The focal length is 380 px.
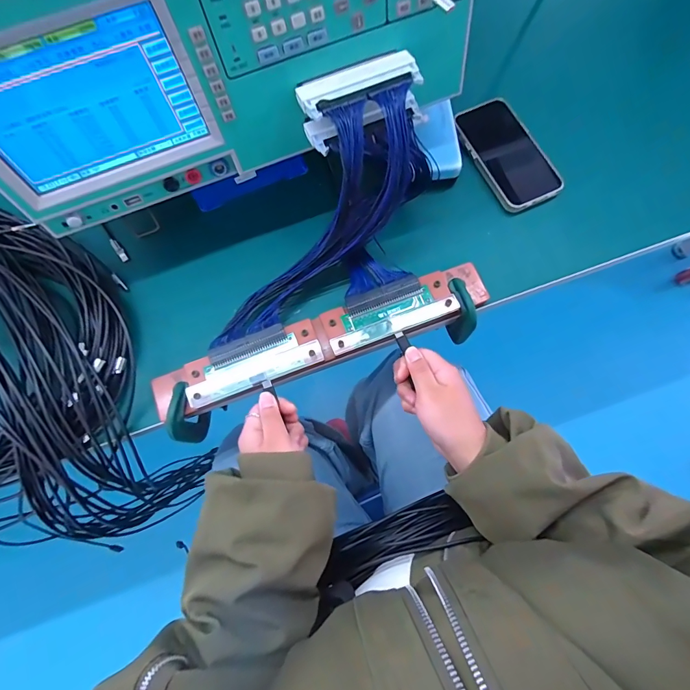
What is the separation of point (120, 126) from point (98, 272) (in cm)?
17.1

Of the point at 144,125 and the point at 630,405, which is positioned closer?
the point at 144,125

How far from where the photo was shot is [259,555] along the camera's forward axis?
0.29 m

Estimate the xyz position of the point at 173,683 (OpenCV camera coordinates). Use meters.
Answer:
(-0.117, 0.230, 0.259)

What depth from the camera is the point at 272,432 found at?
1.164 ft

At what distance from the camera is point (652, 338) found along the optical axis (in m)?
1.54

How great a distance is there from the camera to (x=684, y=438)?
59.74 inches

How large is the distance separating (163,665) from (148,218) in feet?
1.39

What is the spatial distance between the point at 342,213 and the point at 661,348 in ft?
5.70

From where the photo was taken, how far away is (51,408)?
37.2cm

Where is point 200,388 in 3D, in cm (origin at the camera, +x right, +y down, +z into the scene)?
(-14.4, 4.4, 37.8)

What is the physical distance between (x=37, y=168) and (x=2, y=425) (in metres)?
0.24

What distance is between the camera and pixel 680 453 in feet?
5.04

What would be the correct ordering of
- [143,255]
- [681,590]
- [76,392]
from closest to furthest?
[681,590] < [76,392] < [143,255]

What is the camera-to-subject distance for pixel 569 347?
1.82 meters

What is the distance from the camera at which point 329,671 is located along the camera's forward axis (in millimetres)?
214

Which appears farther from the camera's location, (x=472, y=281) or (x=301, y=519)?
(x=472, y=281)

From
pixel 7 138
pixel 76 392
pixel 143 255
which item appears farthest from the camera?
pixel 143 255

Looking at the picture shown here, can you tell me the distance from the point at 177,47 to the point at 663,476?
2107 millimetres

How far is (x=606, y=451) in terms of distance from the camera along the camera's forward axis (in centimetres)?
176.0

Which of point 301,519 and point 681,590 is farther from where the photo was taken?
point 301,519

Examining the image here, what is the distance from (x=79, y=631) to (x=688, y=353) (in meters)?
2.75

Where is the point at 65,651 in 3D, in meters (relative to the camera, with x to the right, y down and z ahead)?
(-1.234, 1.352, 1.679)
